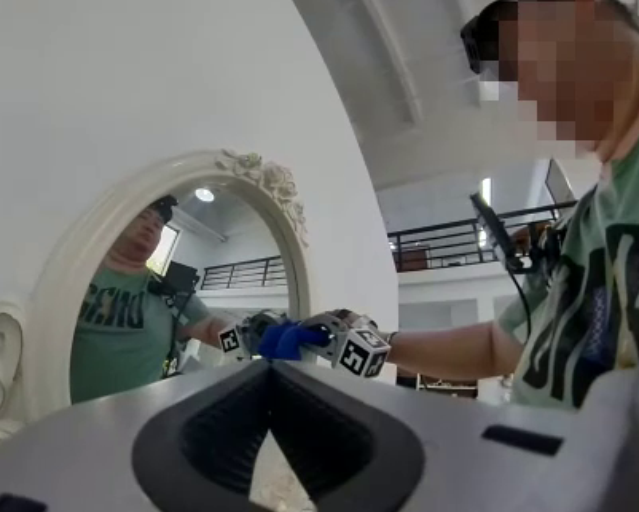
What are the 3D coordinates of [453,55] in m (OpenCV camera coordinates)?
(2.806, -3.792, 3.674)

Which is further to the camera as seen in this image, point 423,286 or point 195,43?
point 423,286

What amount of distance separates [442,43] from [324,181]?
5.186 m

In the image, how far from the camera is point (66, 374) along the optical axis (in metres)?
0.147

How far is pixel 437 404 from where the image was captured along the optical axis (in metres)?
0.072

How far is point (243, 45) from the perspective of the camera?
20.42 inches

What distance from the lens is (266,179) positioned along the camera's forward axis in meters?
0.469

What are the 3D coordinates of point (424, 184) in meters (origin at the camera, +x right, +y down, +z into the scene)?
(2.571, -1.683, 5.612)

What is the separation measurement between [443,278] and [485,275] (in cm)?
64.8

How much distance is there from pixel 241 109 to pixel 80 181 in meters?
0.399

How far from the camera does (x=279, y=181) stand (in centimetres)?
49.2

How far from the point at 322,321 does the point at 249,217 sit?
273 millimetres

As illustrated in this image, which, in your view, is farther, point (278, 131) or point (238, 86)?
point (278, 131)

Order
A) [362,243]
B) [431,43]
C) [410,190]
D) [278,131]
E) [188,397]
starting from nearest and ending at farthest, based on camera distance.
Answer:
[188,397]
[278,131]
[362,243]
[431,43]
[410,190]

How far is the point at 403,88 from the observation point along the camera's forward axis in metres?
4.265

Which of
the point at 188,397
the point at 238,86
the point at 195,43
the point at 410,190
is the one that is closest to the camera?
the point at 188,397

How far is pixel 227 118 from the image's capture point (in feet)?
1.412

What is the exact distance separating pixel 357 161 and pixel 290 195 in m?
1.067

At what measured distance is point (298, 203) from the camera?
0.548m

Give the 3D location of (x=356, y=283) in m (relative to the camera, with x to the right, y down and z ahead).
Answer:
(0.157, 0.115, 1.036)

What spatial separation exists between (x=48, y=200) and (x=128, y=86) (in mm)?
215

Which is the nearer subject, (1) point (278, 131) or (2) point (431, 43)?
(1) point (278, 131)

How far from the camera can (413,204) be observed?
5.877 m
